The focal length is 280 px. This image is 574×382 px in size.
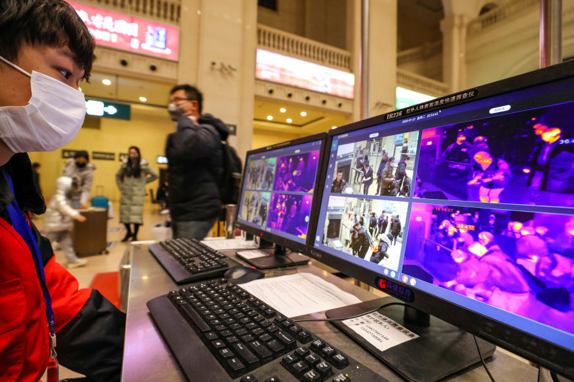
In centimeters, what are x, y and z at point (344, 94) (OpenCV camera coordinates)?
(130, -220, 627)

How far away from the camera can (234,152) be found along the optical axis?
2.03m

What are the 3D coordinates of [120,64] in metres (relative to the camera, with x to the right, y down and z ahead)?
(-2.57, -1.96, 4.30)

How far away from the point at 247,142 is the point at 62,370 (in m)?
4.05

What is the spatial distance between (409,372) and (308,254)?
0.41 m

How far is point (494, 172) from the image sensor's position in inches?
16.8

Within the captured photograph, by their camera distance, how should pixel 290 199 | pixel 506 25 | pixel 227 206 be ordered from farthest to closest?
pixel 506 25
pixel 227 206
pixel 290 199

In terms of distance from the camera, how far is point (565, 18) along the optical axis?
19.9 ft

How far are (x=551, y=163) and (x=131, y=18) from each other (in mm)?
5563

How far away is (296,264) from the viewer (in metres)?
1.08

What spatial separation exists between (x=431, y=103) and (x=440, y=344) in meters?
0.46

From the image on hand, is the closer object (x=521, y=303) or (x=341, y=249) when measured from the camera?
(x=521, y=303)

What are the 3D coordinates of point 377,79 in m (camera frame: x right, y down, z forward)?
(2.14, -2.63, 6.51)

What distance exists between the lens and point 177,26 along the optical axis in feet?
15.3

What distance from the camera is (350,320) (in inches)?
24.0

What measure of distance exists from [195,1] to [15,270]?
18.0ft

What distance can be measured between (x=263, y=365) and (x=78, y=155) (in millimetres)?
3802

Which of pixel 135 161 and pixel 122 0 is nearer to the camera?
pixel 135 161

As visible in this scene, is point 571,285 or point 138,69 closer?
point 571,285

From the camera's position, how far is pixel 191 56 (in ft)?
15.4

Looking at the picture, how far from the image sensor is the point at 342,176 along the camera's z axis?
752 millimetres

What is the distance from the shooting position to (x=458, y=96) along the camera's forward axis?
1.60ft

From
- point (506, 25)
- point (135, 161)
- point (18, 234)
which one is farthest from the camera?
point (506, 25)
